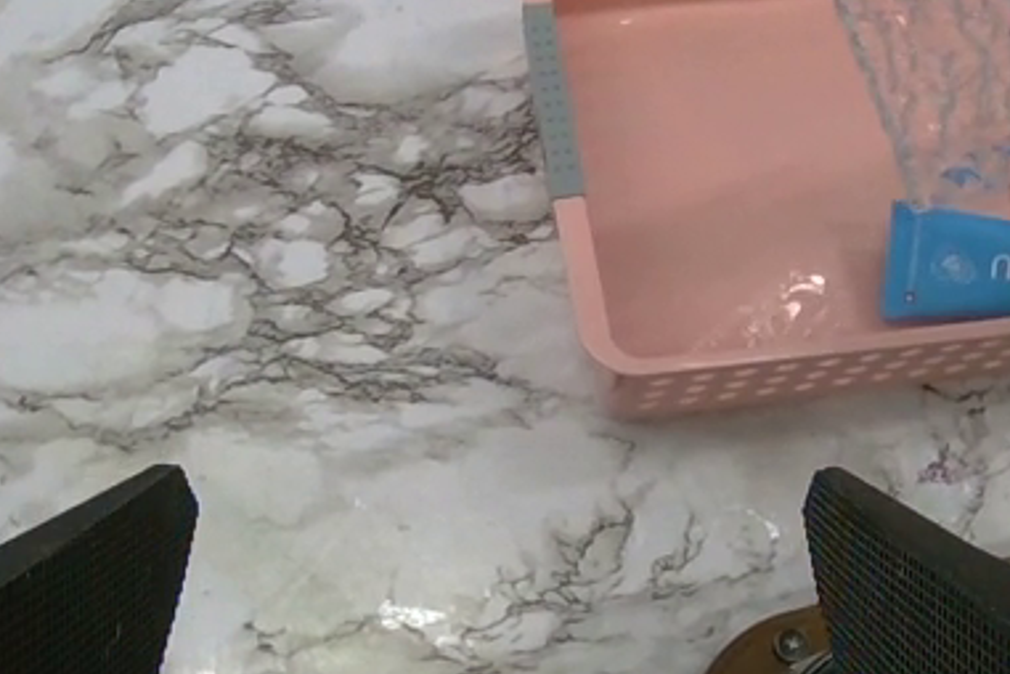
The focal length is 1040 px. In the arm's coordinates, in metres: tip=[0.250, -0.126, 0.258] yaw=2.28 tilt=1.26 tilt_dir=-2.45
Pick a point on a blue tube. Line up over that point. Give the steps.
Blue tube: pixel (955, 261)
Where the gripper would land: (505, 666)
Gap right in the image ≈ 0.174 m
Gap up in the image ≈ 0.148 m
Image right, in the arm's axes = (cos(yaw), sin(yaw)) = (cos(2.28), sin(2.28)) = (-0.651, 0.759)
Image up, in the arm's axes = (-sin(yaw), cos(yaw)) = (-0.759, -0.651)
Move = gap right * image right + gap up * image up = 0.174 * (-0.651, 0.759) + 0.148 * (-0.759, -0.651) = (-0.226, 0.036) m
Target = tip + move = (0.250, -0.126) + (-0.226, 0.036) = (0.024, -0.090) m
Distance to move = sqrt((-0.226)^2 + 0.036^2) = 0.229 m
Lined up already (within 0.02 m)? 0.229 >= 0.02, so no
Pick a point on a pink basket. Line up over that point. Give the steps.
Pink basket: pixel (722, 160)
Where the gripper would land: (505, 666)
Gap right in the image ≈ 0.091 m
Gap up in the image ≈ 0.208 m
Image right, in the arm's axes = (cos(yaw), sin(yaw)) = (cos(2.28), sin(2.28)) = (-0.651, 0.759)
Image up, in the arm's axes = (-sin(yaw), cos(yaw)) = (-0.759, -0.651)
Move = gap right * image right + gap up * image up = 0.091 * (-0.651, 0.759) + 0.208 * (-0.759, -0.651) = (-0.217, -0.066) m
Target = tip + move = (0.250, -0.126) + (-0.217, -0.066) = (0.033, -0.192) m
Distance to move = sqrt((-0.217)^2 + (-0.066)^2) = 0.227 m
Lined up already (within 0.02 m)? 0.227 >= 0.02, so no
